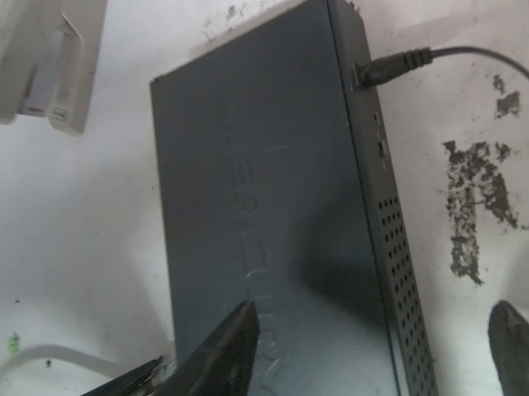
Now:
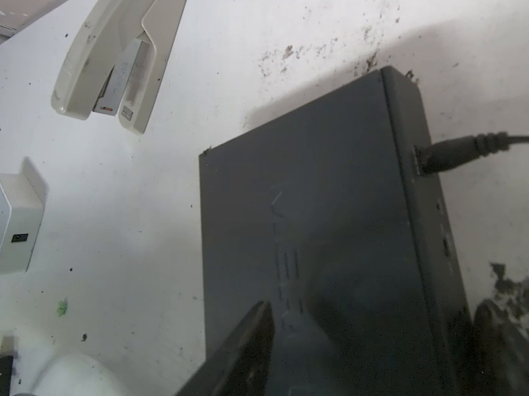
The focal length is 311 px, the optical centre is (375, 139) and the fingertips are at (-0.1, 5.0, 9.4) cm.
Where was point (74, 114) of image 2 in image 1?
out of view
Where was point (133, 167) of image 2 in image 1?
[75, 171]
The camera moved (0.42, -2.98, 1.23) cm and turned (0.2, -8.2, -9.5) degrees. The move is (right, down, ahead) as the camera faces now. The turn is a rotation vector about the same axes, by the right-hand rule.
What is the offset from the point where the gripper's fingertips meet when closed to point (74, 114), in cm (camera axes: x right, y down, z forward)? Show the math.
Match in image 1: out of view, so can't triangulate
Depth by eye ≈ 19.2 cm
Right of the camera = (x − centre x) × depth ÷ focal length = (74 − 375) × 19.2 ÷ 311 = -18.6 cm
Down from the camera = (y − centre y) × depth ÷ focal length = (114 − 139) × 19.2 ÷ 311 = -1.5 cm
From the fingertips = (right, down, depth) − fingertips = (-18.6, -1.5, 19.2) − (-0.1, 5.0, 9.4) = (-18.5, -6.5, 9.8) cm
Between the fingers? no
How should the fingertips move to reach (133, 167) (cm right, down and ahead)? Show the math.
Match in image 1: (75, 171)
Lens distortion: small
With the camera's turn undone = (75, 171) rotated by (-0.2, 8.2, 9.5) degrees = (150, 128)
Shift in y = 128 − 167 = -39 px
Pixels from centre = 128 − 139 = -11 px
Depth = (focal length × move down − pixels from centre × move ahead) ÷ shift = (311 × (-2.98) − (-11) × 1.23) ÷ (-39) = (-926.78 − (-13.53)) ÷ (-39) = -913.25 ÷ (-39) = 23.4 cm
Right of the camera = (x − centre x) × depth ÷ focal length = (133 − 375) × 23.4 ÷ 311 = -18.2 cm
Down from the camera = (y − centre y) × depth ÷ focal length = (167 − 139) × 23.4 ÷ 311 = 2.1 cm
From the fingertips = (right, down, depth) − fingertips = (-18.2, 2.1, 23.4) − (-0.1, 5.0, 9.4) = (-18.1, -2.9, 14.0) cm
Between the fingers? no
